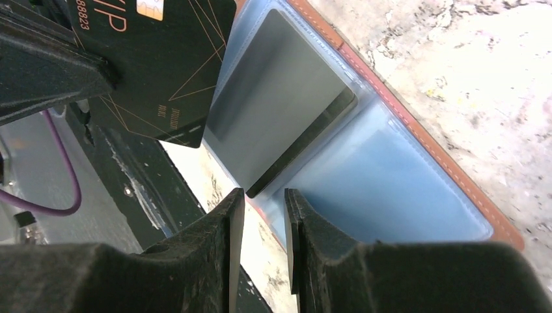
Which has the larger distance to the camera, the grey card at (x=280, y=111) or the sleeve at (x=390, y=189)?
grey card
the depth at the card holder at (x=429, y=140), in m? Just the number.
0.107
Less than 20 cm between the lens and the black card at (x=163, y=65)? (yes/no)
Yes
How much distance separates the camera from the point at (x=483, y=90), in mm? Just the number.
96
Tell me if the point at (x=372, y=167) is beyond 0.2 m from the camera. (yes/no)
No
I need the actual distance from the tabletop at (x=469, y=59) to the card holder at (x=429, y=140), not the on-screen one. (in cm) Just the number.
3.0
